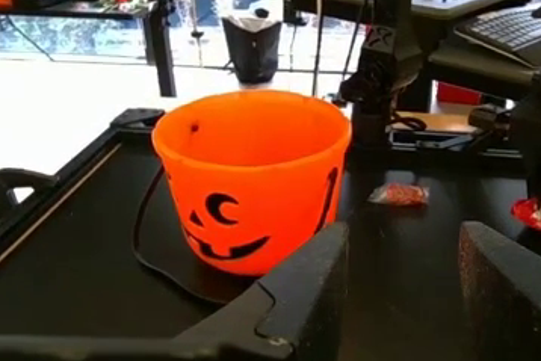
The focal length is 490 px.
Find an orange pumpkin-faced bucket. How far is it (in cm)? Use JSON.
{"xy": [253, 144], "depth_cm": 53.5}
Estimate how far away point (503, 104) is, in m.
0.930
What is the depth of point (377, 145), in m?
0.681
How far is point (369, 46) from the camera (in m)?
0.620
